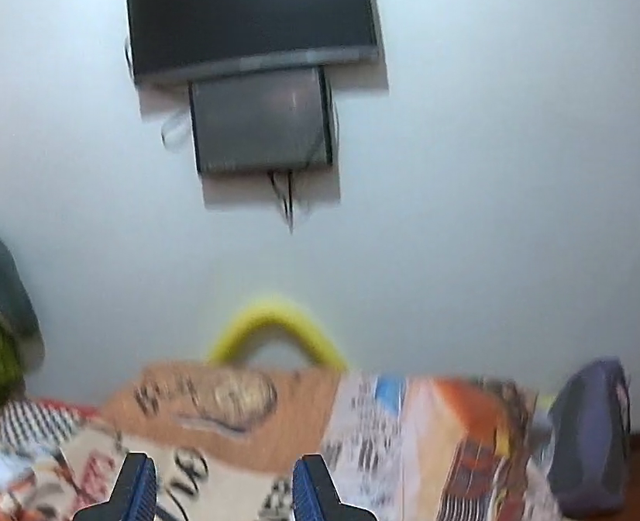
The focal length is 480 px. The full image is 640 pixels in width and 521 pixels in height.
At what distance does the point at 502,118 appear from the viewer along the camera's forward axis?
1331 millimetres

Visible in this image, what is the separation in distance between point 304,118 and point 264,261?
0.453 meters

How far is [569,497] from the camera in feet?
3.814

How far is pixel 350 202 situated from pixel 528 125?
0.614 metres

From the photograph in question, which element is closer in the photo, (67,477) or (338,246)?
(67,477)

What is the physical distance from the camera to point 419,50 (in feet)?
4.324

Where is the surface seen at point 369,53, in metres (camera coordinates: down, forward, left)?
(-0.587, 1.268, -0.162)

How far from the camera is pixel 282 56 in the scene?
1.282m

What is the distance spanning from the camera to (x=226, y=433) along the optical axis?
24.84 inches

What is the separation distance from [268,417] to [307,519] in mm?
612

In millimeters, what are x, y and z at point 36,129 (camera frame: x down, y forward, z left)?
(-506, 1434, 955)

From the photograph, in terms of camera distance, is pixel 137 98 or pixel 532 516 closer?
pixel 532 516

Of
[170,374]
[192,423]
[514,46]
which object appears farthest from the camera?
[514,46]

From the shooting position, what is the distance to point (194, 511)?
1.597 ft

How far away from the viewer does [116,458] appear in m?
0.563

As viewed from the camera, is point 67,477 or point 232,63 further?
point 232,63

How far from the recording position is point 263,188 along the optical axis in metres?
1.425

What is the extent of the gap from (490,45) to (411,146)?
1.390 ft

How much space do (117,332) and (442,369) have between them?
43.37 inches

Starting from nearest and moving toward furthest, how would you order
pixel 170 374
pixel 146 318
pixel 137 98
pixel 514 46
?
pixel 170 374, pixel 514 46, pixel 137 98, pixel 146 318

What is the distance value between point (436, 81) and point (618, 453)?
3.975ft

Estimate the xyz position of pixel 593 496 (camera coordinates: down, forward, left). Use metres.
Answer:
(0.629, 1.140, -0.862)

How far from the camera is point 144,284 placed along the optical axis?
1.501 meters
